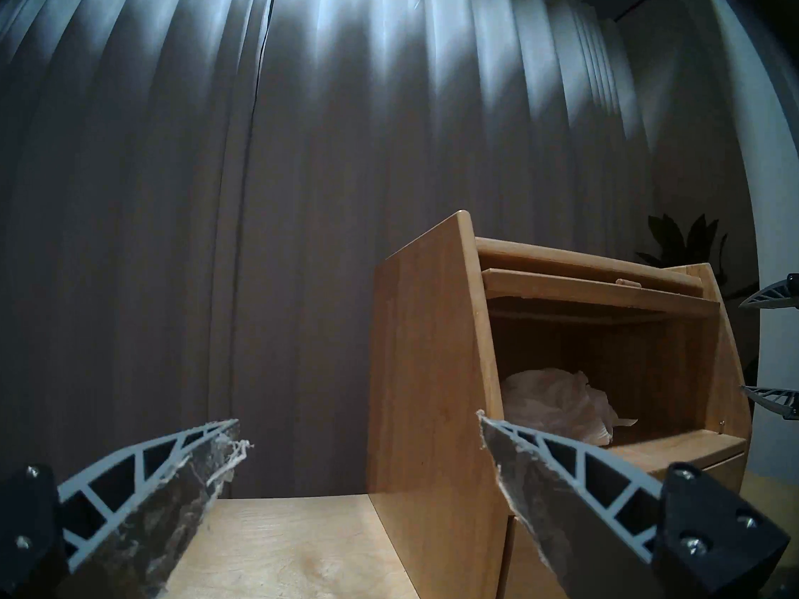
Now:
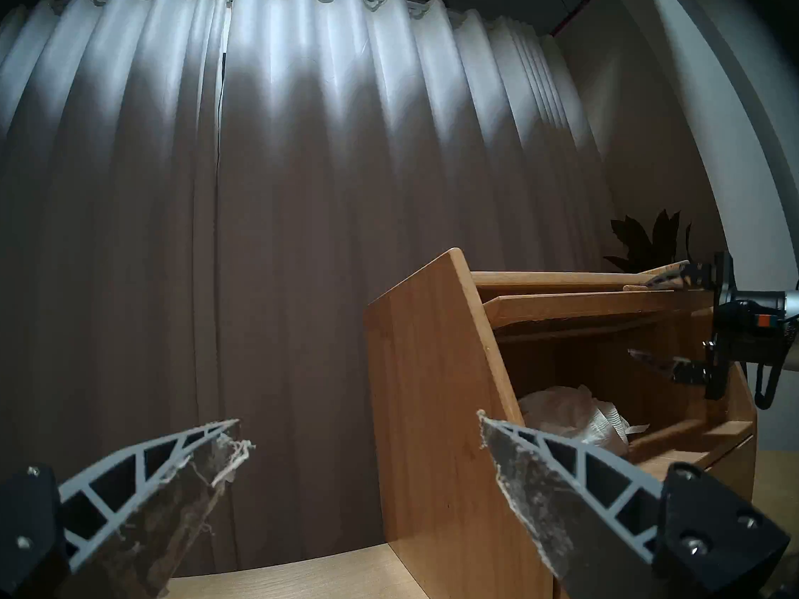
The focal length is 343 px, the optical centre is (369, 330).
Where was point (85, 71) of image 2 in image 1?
[132, 4]
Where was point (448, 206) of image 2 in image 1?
[484, 178]
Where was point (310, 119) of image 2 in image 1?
[353, 72]
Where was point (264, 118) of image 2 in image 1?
[306, 68]
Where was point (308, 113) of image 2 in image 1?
[351, 66]
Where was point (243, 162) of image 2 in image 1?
[279, 109]
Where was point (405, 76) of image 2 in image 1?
[456, 37]
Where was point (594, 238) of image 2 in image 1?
[629, 232]
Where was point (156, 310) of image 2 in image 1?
[179, 248]
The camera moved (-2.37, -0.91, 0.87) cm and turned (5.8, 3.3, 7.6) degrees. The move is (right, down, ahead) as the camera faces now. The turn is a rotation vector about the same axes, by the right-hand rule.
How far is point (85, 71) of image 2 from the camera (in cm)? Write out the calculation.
In image 1: (132, 4)
Lens distortion: too large to triangulate
Depth ~ 97.0 cm
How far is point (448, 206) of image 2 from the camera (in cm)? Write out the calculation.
In image 1: (484, 178)
Lens distortion: small
Corrected for the turn = (484, 178) rotated by (-5.8, -3.3, -7.6) degrees = (441, 208)
Shift in x = 441 - 448 = -7 px, too small to triangulate
Depth ~ 132.9 cm
